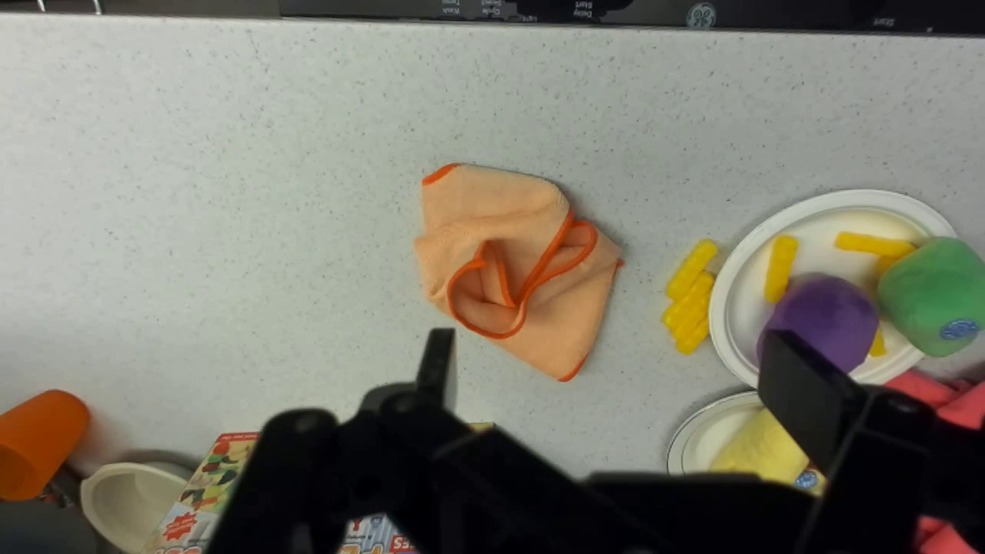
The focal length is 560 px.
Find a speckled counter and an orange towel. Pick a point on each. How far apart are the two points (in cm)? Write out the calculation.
Speckled counter: at (230, 193), depth: about 44.2 cm
Orange towel: at (530, 255), depth: about 41.4 cm
Gap across the image: about 23.8 cm
Depth gap = 44.2 - 41.4 = 2.8 cm
Total distance = sqrt(gap across the image^2 + depth gap^2) = sqrt(23.8^2 + 2.8^2) = 24.0 cm
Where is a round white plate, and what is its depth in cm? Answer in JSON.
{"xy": [743, 308], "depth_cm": 44.4}
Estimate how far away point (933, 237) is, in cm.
40.2
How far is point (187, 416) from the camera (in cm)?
56.4
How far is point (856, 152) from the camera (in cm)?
39.1
